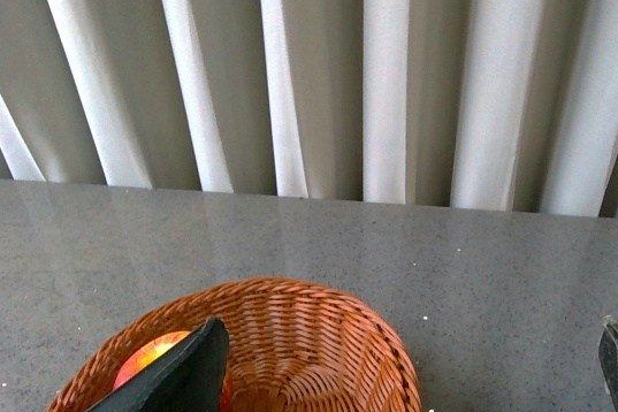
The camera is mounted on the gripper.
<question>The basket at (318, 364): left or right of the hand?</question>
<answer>Left.</answer>
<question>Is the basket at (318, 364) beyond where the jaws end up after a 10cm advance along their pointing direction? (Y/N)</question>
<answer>Y.</answer>
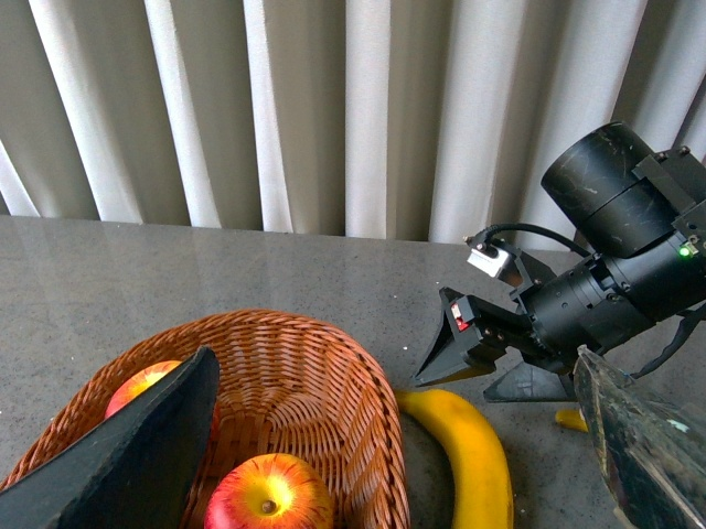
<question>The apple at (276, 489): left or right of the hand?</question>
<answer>Left.</answer>
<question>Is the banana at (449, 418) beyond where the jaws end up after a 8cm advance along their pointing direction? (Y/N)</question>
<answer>Y.</answer>
